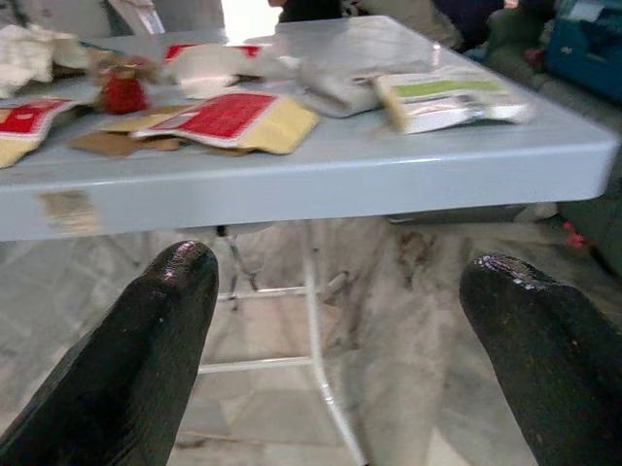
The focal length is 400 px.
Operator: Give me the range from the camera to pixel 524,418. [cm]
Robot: It's about 7.7 cm away.
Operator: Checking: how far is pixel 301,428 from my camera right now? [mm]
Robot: Somewhere near 862 mm.
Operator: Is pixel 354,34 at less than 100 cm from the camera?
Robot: Yes
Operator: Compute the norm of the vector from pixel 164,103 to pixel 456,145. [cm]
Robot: They're about 27.8 cm apart.
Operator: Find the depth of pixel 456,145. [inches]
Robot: 10.4 in.
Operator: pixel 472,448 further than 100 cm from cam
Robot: No
